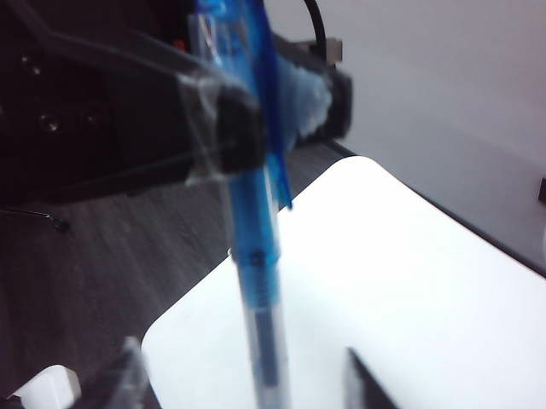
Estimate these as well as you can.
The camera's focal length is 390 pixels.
What forward advance puts the fingertips level with the cap seen at column 256, row 77 in cm? Format: JSON
Answer: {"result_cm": 2.0}
Vertically, in the gripper's view, how far is the pen seen at column 259, row 290 from the jaws' center line in cm? Format: JSON Positive means down.
Answer: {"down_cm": -0.9}
How far do the fingertips need to slide left or right to match up with the pen seen at column 259, row 290 in cm? Format: JSON Use signs: + is right.
Answer: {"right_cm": 0.4}
My camera shows the cap seen at column 256, row 77; should I move up or down in this frame to point straight at it? Format: JSON
Answer: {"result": "up"}
My fingers vs the cap seen at column 256, row 77: how far apart, left to right in cm? Format: JSON Count right as positive.
Answer: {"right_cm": 0.4}
